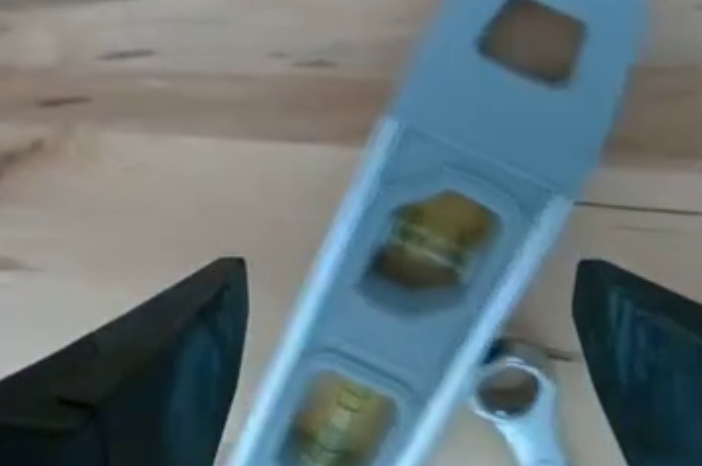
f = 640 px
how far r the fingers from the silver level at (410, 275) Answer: 0.9 inches
